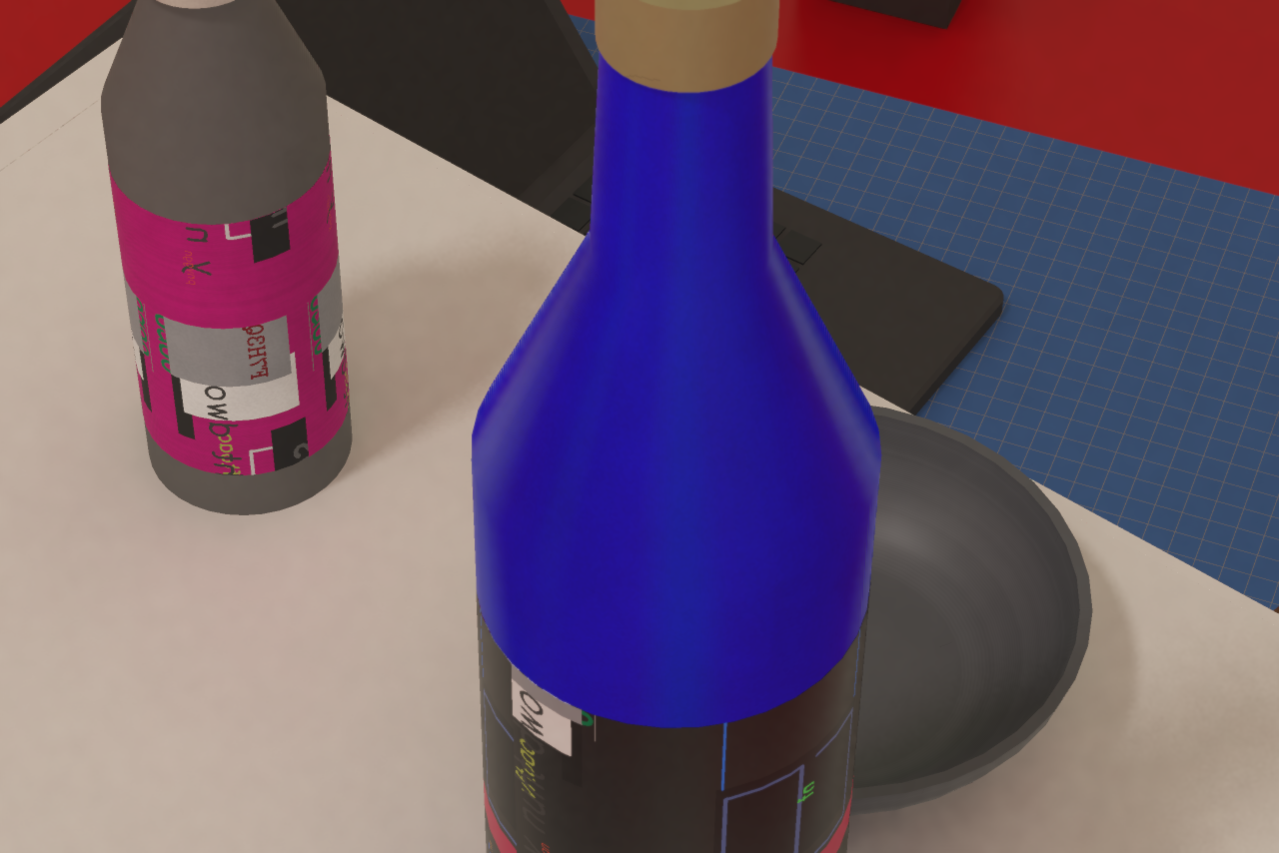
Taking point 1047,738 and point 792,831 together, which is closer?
point 792,831

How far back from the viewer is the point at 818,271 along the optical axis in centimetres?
149.3

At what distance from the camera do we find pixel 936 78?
261.6 cm

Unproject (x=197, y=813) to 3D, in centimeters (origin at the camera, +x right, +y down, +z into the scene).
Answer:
(-10.4, 9.1, 79.4)

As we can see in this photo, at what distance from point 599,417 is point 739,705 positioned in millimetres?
68

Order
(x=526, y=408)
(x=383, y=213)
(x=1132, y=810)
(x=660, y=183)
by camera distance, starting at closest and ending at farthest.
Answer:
(x=660, y=183) → (x=526, y=408) → (x=1132, y=810) → (x=383, y=213)

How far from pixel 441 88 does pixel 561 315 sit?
90.6 cm

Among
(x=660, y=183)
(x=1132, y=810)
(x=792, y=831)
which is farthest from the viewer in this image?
(x=1132, y=810)

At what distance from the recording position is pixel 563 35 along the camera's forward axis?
1.538 m

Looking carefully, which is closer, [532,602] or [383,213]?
[532,602]

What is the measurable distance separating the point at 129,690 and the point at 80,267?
0.153 meters

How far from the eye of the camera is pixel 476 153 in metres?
1.497

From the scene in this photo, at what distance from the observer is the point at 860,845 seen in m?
0.789

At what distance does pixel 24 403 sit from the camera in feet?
2.912

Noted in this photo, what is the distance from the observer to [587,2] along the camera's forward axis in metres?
2.677

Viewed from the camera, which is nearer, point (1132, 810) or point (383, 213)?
point (1132, 810)

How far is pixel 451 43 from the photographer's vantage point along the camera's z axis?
4.891ft

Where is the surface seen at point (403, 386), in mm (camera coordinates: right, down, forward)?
(-63, -11, 893)

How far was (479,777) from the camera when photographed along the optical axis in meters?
0.802

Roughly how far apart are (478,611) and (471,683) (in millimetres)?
178

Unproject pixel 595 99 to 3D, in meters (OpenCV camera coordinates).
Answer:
(-0.021, -0.151, 1.550)

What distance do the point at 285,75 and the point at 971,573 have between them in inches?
8.29
